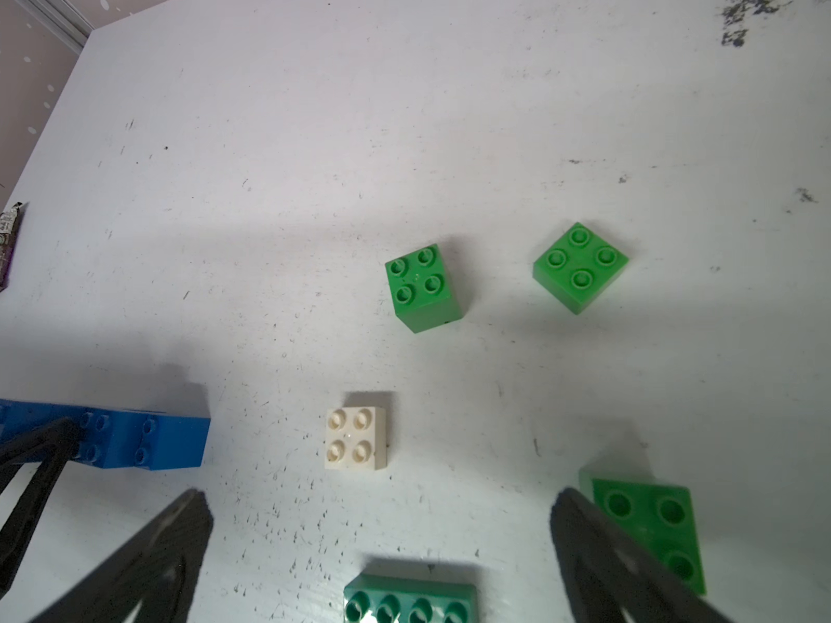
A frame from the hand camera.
**Question:** If the end effector travels 3.8 centimeters straight along where it's pointed, does it stop short of the bright green brick @ (651, 529)? Yes or no?
**Answer:** no

**Question:** Is the bright green brick @ (651, 529) left or right of the gripper, and by how much in cm? Digits only. Count right as positive.
**Answer:** 9.7

**Question:** How far is the bright green brick @ (651, 529) from the tool's pointing line, up or down, in the wrist camera image in cm? Digits only. Count up as positive.
**Answer:** -3.6

